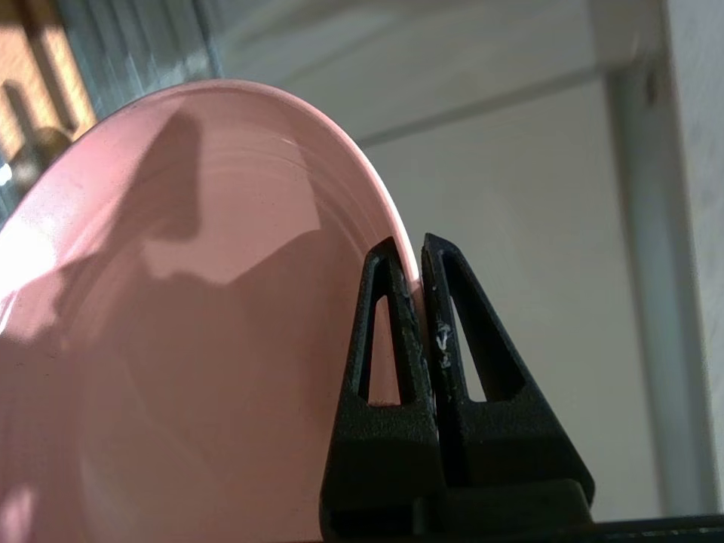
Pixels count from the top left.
### What's the range from the camera to the pink plate seen at column 153, row 339, in centimeters? Number only.
19.4

### Is it the spot at pixel column 355, row 216 or the spot at pixel column 265, row 248 that's farther from the camera?
spot at pixel column 265, row 248

### Could you estimate how far the spot at pixel column 335, row 224 is from the camera, in centimeters? Number only.
16.0

### Give the depth of the spot at pixel column 179, row 420 relative to the camera. Answer in centimeters. Number only.
18.6

### Estimate how far the spot at pixel column 121, row 251 lies from the pink plate seen at column 153, row 339 in the physical scene. Answer in centimeters. Number only.
3.8

### How far is the spot at pixel column 265, row 248 to the spot at pixel column 179, row 420, in centimeters? Number only.
7.3

### How much distance separates the camera from the spot at pixel column 121, row 251, in centimeters? Number only.
20.1

